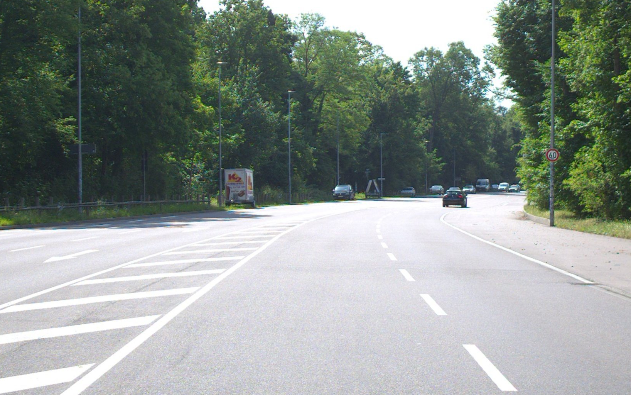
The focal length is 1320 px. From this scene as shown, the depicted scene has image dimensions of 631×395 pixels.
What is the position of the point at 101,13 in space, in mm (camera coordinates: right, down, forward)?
(-11050, -9419, 68206)

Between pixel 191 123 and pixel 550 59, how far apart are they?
69.7 feet

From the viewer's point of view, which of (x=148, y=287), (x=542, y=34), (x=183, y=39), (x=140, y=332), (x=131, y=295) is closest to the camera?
(x=140, y=332)

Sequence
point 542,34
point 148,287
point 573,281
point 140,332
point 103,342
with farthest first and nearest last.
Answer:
point 542,34, point 573,281, point 148,287, point 140,332, point 103,342

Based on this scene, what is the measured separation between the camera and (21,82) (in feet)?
201

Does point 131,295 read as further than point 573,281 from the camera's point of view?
No

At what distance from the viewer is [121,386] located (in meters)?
9.91

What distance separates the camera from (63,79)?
61.3 meters

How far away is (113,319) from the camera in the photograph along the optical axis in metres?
14.6

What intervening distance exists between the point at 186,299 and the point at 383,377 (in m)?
6.77

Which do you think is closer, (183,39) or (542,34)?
(183,39)

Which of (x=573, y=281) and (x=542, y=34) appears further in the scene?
(x=542, y=34)

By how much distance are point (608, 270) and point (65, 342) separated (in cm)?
1503

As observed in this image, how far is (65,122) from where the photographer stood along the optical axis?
62.0m

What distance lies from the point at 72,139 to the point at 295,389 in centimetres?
5740

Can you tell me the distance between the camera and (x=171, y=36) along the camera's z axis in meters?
76.4

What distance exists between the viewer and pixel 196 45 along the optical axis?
2927 inches

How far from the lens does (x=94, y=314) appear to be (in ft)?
49.3

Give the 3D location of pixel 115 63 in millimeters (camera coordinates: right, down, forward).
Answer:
(-10443, -6930, 68939)

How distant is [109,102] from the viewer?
68910mm

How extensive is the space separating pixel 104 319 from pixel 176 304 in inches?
77.5

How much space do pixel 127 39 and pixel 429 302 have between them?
54085mm

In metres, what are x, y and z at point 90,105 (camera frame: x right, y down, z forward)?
(-11.17, -4.52, 65.56)
